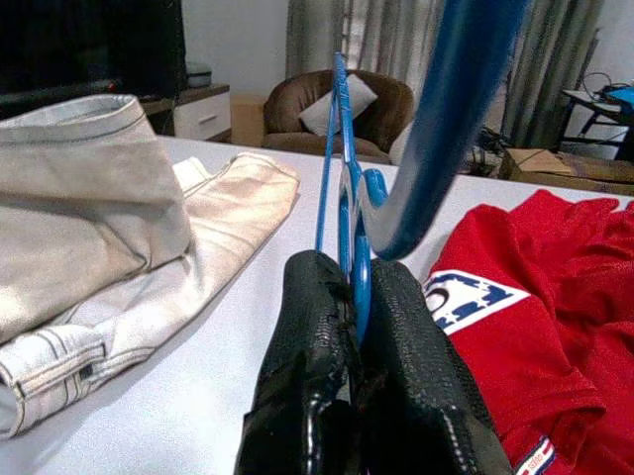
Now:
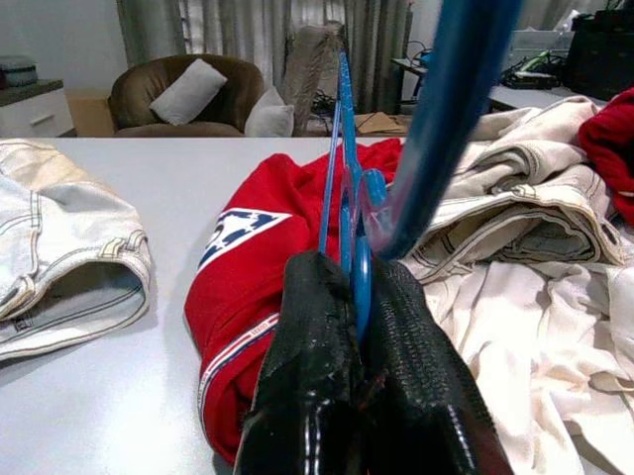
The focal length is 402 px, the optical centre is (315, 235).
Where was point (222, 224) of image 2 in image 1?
[443, 288]
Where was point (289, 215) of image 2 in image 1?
[525, 293]
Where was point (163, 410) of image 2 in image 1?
out of view
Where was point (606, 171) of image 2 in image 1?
out of view
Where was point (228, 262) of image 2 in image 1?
[466, 347]
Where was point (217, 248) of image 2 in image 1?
[448, 322]
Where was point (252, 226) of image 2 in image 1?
[484, 300]
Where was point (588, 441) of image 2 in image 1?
out of view
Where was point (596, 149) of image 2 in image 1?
out of view
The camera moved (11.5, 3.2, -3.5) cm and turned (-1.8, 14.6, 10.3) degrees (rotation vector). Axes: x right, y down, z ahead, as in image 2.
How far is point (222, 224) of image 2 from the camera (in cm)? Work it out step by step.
Match in image 1: (443, 288)
Lens distortion: small
Corrected for the turn = (443, 288) rotated by (1.8, -14.6, -10.3) degrees = (343, 259)
Shift in x = 343 - 222 = 121 px
Pixels from centre = 343 - 315 = 28 px
Depth = (focal length × move right - pixels from centre × move ahead) / shift = (402 × 11.5 - 28 × (-3.5)) / 121 = (4623 - (-98)) / 121 = 4721 / 121 = 39.0 cm
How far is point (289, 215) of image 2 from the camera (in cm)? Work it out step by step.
Match in image 1: (525, 293)
Lens distortion: small
Corrected for the turn = (525, 293) rotated by (1.8, -14.6, -10.3) degrees = (413, 249)
Shift in x = 413 - 289 = 124 px
Pixels from centre = 413 - 315 = 98 px
Depth = (focal length × move right - pixels from centre × move ahead) / shift = (402 × 11.5 - 98 × (-3.5)) / 124 = (4623 - (-343)) / 124 = 4966 / 124 = 40.0 cm
